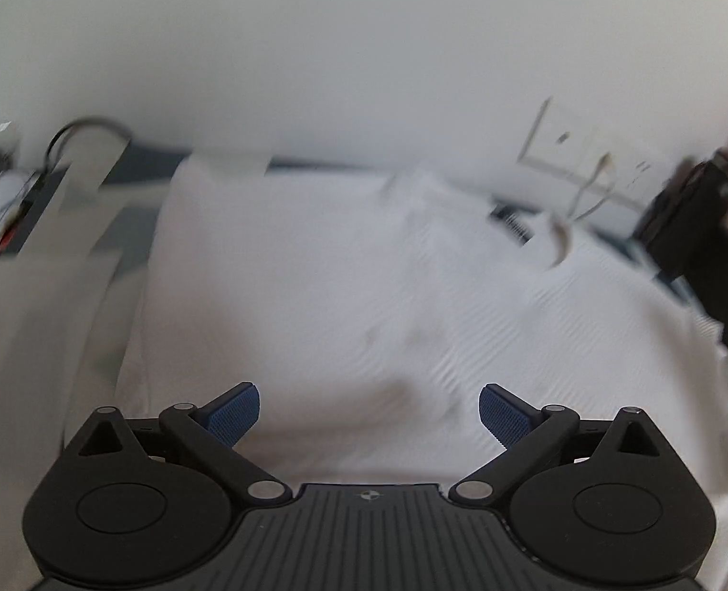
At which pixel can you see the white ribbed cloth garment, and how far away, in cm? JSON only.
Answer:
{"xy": [368, 282], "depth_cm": 24.7}

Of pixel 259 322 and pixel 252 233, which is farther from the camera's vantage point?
pixel 252 233

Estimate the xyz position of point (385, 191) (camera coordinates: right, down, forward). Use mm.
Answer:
(20, -99, 327)

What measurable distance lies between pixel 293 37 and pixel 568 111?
1.032ft

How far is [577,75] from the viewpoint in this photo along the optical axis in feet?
0.964

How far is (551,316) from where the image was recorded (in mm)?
268

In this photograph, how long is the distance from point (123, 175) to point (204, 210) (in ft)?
0.491

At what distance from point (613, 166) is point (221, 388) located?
0.517 meters

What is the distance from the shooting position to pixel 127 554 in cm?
3.5

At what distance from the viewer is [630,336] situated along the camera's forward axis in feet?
0.927

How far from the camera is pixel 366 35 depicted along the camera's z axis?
27.3cm

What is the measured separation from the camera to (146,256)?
0.228 m

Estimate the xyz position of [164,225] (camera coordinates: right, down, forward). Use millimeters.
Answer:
(-147, -52, 230)

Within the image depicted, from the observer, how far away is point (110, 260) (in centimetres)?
21.9

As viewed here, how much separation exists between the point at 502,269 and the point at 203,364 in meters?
0.245

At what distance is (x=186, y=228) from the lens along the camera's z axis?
229 mm

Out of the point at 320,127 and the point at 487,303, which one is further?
the point at 320,127

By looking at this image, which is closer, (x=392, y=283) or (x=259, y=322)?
(x=259, y=322)
